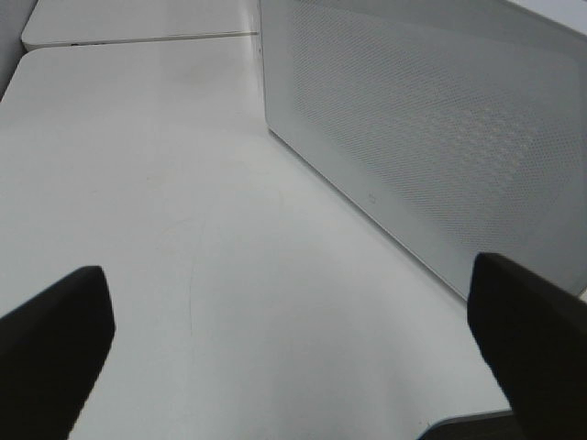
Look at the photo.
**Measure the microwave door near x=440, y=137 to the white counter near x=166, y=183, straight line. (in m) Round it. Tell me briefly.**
About 0.30m, straight-line.

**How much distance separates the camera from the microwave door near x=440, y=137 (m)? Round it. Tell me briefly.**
I'd say 0.32m.

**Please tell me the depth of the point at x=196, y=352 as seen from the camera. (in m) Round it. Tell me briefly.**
0.37m from the camera.

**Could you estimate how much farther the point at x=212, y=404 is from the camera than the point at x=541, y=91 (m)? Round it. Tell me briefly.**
About 0.10m.

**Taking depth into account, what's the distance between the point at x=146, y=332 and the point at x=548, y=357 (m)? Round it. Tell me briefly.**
Close to 0.35m.

